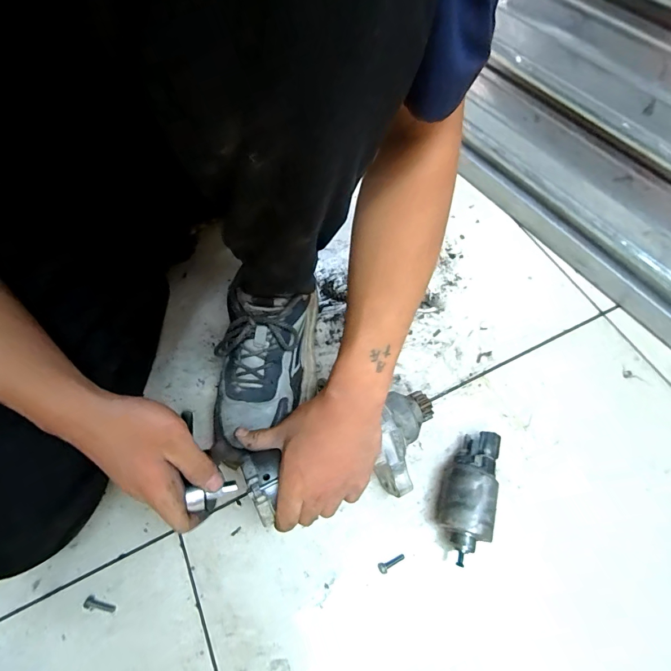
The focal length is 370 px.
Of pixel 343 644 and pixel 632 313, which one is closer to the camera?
pixel 343 644

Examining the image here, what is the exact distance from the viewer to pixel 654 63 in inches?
14.93

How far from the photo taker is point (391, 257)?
0.962 ft

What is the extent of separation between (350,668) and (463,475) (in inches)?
8.01

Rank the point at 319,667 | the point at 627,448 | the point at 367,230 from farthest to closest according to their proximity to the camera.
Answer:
the point at 627,448 > the point at 319,667 > the point at 367,230

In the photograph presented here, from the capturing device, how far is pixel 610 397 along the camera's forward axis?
18.25 inches

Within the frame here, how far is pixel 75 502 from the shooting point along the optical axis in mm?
307

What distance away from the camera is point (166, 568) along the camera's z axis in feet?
1.214

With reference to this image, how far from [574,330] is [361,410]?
38.1cm

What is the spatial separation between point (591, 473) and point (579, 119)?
1.425 ft

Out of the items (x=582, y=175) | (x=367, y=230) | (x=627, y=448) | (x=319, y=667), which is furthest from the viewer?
(x=582, y=175)

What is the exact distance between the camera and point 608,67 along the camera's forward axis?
0.412 meters

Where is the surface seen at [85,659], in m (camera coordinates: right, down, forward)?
(-0.226, 0.294, 0.334)

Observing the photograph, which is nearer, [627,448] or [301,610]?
[301,610]

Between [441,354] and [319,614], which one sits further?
[441,354]

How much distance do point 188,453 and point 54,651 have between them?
251 millimetres

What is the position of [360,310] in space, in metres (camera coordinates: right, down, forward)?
(0.020, -0.021, 0.306)

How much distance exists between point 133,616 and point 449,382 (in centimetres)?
41.3

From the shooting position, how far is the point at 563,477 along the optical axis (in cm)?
41.9

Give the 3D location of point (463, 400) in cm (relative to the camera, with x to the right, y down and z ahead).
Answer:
(16.0, 8.1, 46.1)

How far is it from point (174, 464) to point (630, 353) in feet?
1.861

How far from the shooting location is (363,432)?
313 mm

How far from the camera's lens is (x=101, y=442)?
0.861 ft
